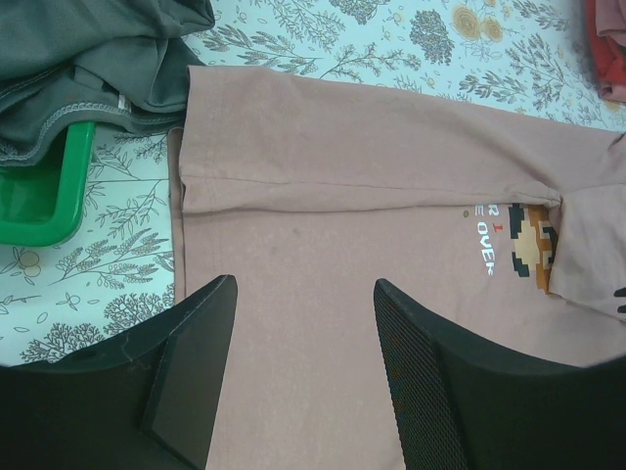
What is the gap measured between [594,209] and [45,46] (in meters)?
0.560

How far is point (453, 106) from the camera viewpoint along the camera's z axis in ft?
1.279

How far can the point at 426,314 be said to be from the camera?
10.3cm

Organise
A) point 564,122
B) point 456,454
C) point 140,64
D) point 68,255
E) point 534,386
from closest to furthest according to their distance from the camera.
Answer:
point 534,386 < point 456,454 < point 140,64 < point 68,255 < point 564,122

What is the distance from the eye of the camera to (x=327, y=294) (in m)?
0.310

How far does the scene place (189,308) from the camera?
106mm

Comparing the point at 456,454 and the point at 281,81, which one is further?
the point at 281,81

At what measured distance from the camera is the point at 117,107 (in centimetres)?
22.0

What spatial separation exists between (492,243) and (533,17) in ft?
1.016

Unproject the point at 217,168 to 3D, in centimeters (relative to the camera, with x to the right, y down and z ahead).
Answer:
(-6.4, -5.1, 27.9)

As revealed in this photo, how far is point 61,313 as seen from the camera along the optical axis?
9.39 inches

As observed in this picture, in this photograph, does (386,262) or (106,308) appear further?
(386,262)

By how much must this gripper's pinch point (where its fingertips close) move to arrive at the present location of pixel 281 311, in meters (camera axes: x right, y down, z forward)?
(-0.017, 0.038, 0.144)

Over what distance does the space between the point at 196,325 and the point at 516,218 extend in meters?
0.406

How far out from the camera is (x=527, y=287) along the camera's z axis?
401mm

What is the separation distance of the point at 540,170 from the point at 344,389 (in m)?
0.322

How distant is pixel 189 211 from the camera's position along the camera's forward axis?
0.867 feet

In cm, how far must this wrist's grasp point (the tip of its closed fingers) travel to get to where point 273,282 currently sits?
14.8

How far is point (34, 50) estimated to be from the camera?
194 millimetres

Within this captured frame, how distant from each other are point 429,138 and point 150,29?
26.1 centimetres

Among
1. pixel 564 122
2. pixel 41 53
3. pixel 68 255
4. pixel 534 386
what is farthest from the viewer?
pixel 564 122

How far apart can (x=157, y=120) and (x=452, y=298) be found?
0.291 metres

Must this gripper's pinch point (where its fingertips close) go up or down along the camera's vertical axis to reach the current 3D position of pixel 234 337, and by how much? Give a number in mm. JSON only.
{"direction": "down", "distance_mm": 54}

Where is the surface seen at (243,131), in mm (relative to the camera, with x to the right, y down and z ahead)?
(-46, -79, 284)

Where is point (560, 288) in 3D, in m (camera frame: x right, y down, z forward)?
(0.280, 0.054, 0.415)

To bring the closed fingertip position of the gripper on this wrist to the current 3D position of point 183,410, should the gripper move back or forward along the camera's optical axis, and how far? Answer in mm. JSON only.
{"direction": "back", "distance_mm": 60}

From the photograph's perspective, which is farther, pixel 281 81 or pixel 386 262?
pixel 386 262
